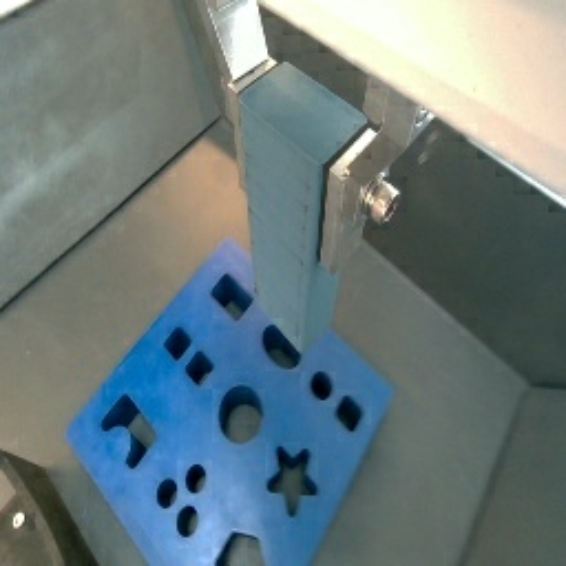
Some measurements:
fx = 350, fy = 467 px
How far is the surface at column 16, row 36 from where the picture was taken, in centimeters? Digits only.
43
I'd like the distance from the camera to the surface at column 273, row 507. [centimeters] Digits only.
30
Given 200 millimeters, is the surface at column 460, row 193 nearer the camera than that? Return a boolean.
false
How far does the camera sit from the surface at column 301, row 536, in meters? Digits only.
0.29
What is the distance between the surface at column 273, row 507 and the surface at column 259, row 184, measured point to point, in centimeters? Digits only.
24
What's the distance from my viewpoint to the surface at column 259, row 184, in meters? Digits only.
0.14
